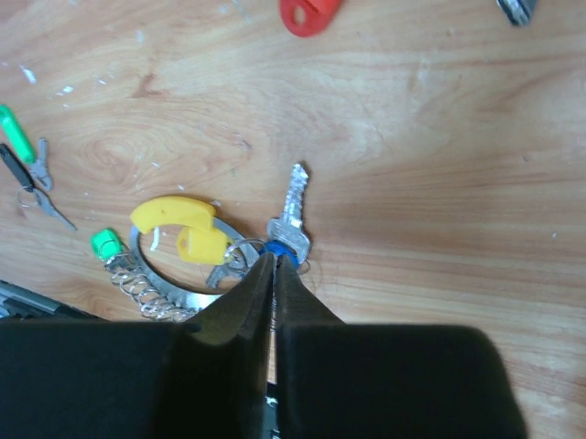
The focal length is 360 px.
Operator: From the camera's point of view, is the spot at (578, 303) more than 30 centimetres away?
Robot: no
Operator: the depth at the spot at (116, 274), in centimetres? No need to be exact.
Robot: 28 centimetres
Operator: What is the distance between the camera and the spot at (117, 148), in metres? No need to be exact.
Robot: 0.22 metres
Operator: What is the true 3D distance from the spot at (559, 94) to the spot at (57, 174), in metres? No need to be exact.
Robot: 0.32 metres
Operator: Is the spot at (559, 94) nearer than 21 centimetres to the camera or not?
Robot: yes
